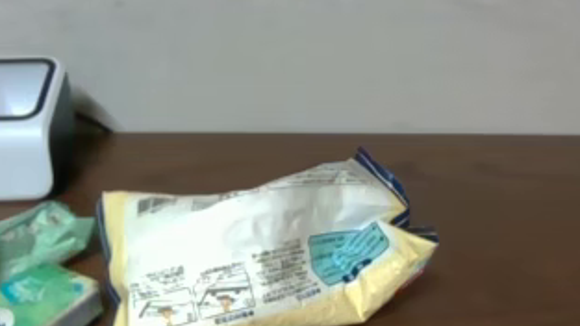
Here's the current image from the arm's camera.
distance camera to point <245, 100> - 23.6 in.
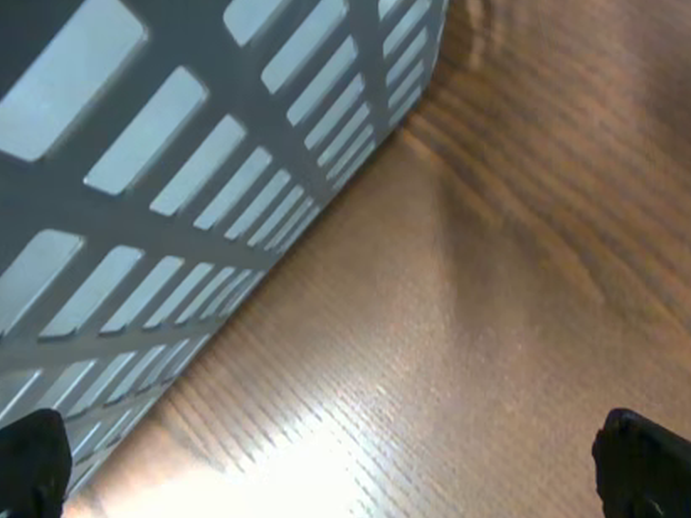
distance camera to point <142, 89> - 4.1 in.
